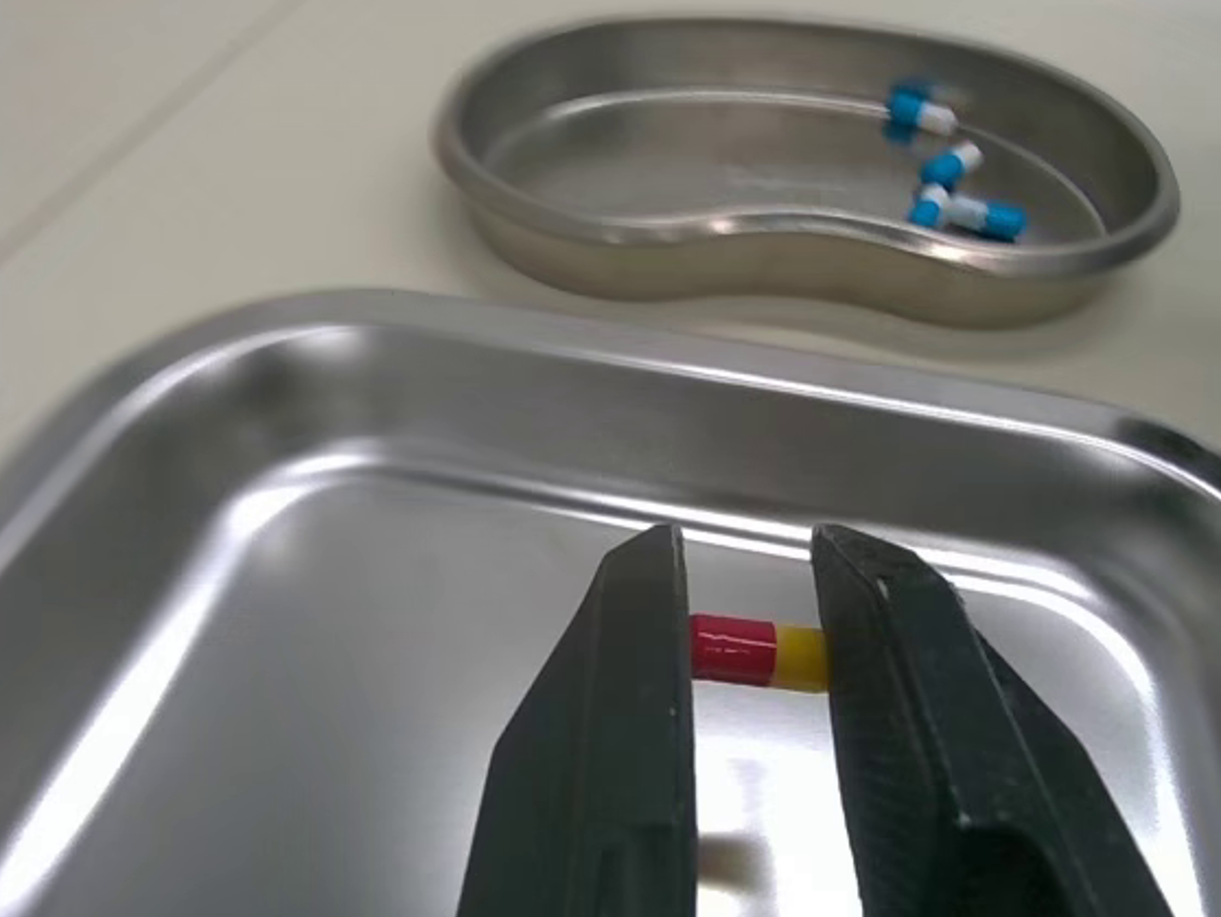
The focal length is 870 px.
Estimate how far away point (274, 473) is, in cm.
15.7
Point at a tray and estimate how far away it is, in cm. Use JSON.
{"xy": [635, 158], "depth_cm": 24.0}
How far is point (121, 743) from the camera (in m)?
0.127
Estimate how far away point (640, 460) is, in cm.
15.9
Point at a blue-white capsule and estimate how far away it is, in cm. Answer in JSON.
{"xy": [994, 219], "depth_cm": 22.0}
